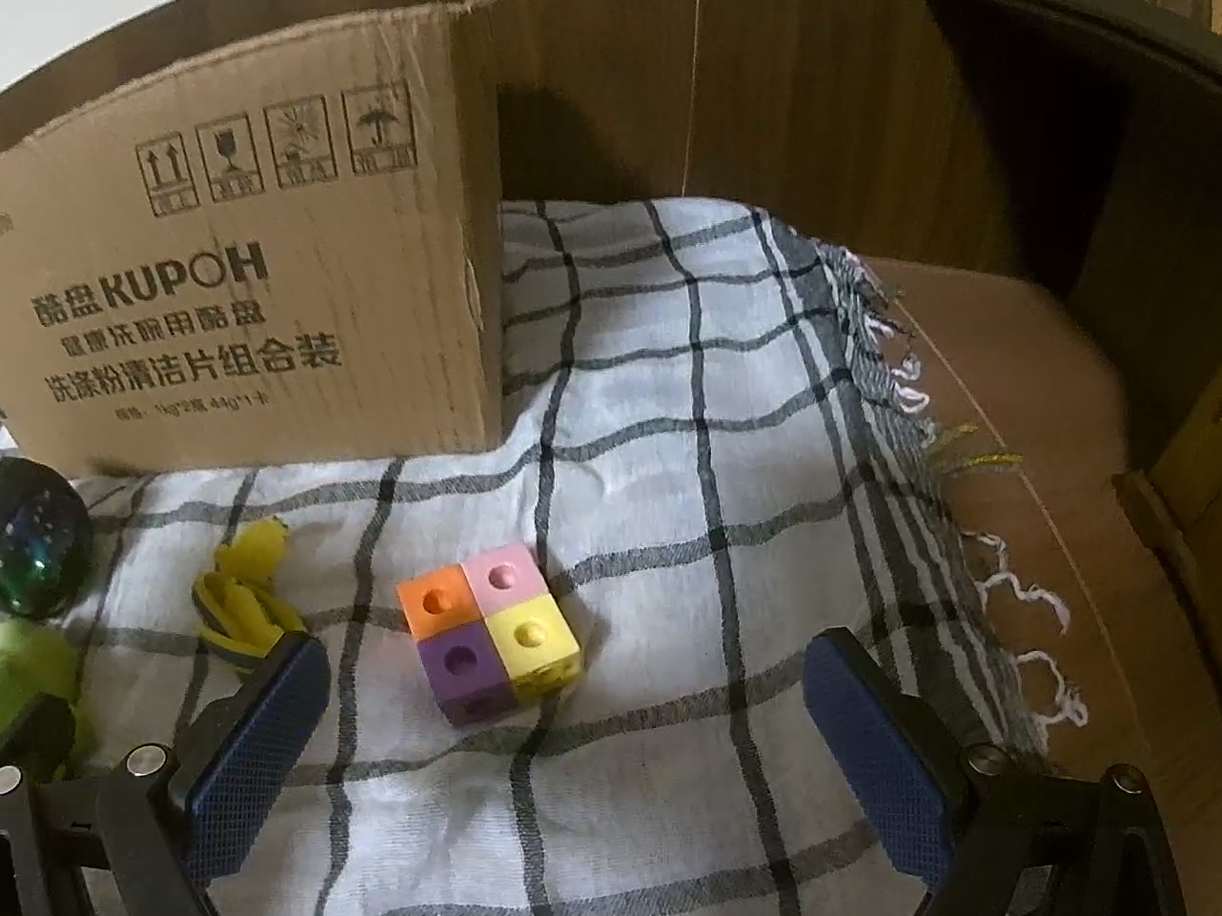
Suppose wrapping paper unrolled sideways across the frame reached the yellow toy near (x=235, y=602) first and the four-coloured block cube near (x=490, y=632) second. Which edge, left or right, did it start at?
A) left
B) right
A
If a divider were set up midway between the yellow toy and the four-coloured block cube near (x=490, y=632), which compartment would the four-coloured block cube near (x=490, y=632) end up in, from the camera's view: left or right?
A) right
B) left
A
